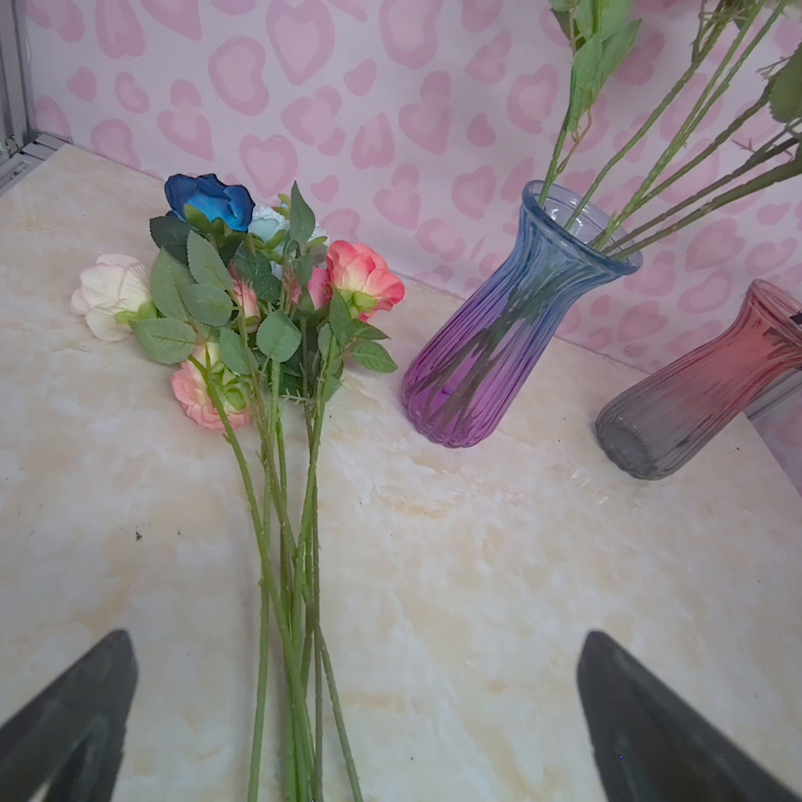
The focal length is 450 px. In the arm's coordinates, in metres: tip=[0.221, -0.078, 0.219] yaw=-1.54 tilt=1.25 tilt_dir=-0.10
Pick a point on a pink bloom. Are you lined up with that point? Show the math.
Pink bloom: at (357, 274)
Where the gripper would land, going straight down: (196, 779)
Offset right in the image ≈ 0.062 m
Offset up in the image ≈ 0.363 m
Image right, in the arm's axes = (cos(yaw), sin(yaw)) = (cos(-1.54), sin(-1.54)) = (0.031, -1.000)
Image up, in the arm's axes = (-sin(yaw), cos(yaw)) = (1.000, 0.031)
Move = offset right · image right + offset up · image up = 0.062 · (0.031, -1.000) + 0.363 · (1.000, 0.031) = (0.365, -0.051) m
New position = tip + move = (0.221, -0.078) + (0.365, -0.051) = (0.586, -0.129) m
Length of the move = √(0.365² + (-0.051)²) = 0.369 m
Lined up (within 0.02 m)? 0.369 ≥ 0.02, so no
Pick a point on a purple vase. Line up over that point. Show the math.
Purple vase: at (469, 371)
Where the gripper would land, going straight down: (196, 779)
Offset right in the image ≈ 0.165 m
Offset up in the image ≈ 0.265 m
Image right, in the arm's axes = (cos(yaw), sin(yaw)) = (cos(-1.54), sin(-1.54)) = (0.031, -1.000)
Image up, in the arm's axes = (-sin(yaw), cos(yaw)) = (1.000, 0.031)
Move = offset right · image right + offset up · image up = 0.165 · (0.031, -1.000) + 0.265 · (1.000, 0.031) = (0.270, -0.157) m
New position = tip + move = (0.221, -0.078) + (0.270, -0.157) = (0.491, -0.235) m
Length of the move = √(0.270² + (-0.157)²) = 0.312 m
Lined up before the move (within 0.02 m)? 0.312 ≥ 0.02, so no
